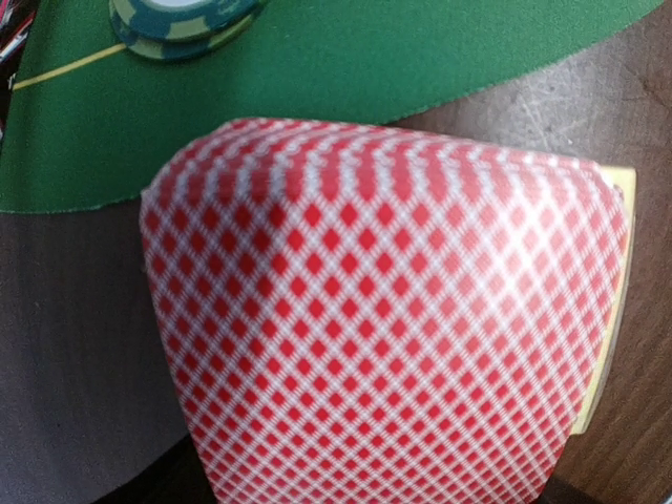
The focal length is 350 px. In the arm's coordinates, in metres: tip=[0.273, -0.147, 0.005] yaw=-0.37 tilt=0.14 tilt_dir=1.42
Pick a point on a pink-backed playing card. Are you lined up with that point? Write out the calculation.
Pink-backed playing card: at (378, 315)
Where the gripper would land: (349, 444)
Offset right in the picture ≈ 0.004 m
Offset up in the picture ≈ 0.058 m
Picture right, in the arm's axes = (cos(yaw), sin(yaw)) = (cos(-0.37), sin(-0.37)) = (0.932, -0.362)
Picture up, in the arm's axes = (-sin(yaw), cos(yaw)) = (0.362, 0.932)
Move = offset right * picture right + offset up * picture up = 0.004 * (0.932, -0.362) + 0.058 * (0.362, 0.932) = (0.025, 0.053) m
Target = tip + move = (0.273, -0.147) + (0.025, 0.053) = (0.298, -0.094) m
Length of the move = sqrt(0.025^2 + 0.053^2) = 0.059 m
Lined up (within 0.02 m)? 0.059 >= 0.02, so no
